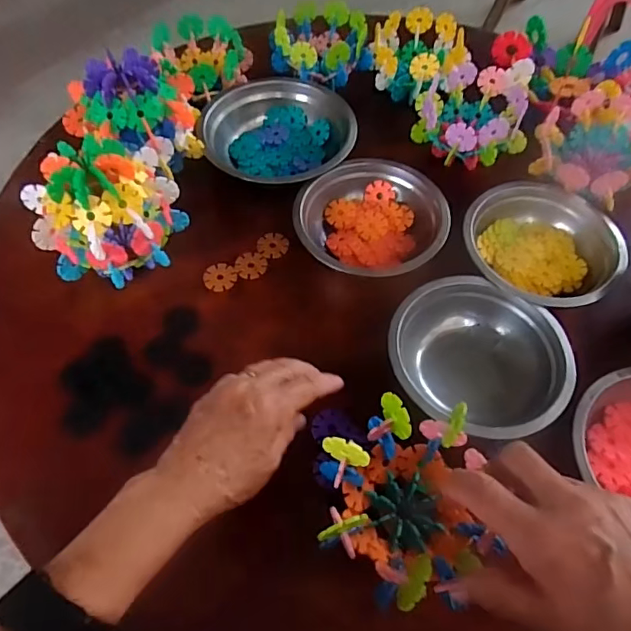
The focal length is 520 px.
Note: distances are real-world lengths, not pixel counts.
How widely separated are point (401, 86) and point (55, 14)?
145.9cm

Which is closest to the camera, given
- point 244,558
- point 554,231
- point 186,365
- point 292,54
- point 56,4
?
point 244,558

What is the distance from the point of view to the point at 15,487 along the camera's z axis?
40.3cm

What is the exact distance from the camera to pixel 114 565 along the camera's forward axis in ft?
0.918

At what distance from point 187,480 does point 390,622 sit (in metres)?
0.178

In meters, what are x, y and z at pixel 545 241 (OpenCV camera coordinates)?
(0.225, -0.072, 0.509)

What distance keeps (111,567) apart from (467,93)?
1.834 feet

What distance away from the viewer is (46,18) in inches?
62.08

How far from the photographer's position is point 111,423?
43.1 cm

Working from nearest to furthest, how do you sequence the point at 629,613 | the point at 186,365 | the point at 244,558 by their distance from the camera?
1. the point at 629,613
2. the point at 244,558
3. the point at 186,365

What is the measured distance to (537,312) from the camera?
0.438 metres

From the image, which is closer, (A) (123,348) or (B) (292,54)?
(A) (123,348)

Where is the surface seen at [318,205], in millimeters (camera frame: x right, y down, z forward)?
(3, -112, 528)

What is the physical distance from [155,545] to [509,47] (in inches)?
23.72

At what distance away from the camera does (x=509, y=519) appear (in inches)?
9.93

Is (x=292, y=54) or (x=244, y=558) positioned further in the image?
(x=292, y=54)

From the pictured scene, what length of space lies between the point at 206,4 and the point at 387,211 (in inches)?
57.77

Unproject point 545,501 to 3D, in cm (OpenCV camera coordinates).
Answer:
(11.3, 9.2, 25.6)

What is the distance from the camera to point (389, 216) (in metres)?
0.522

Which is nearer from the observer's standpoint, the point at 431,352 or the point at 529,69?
the point at 431,352

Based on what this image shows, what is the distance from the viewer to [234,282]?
0.501 m

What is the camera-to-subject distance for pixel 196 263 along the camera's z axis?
1.669 ft

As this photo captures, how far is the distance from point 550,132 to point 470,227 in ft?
0.519
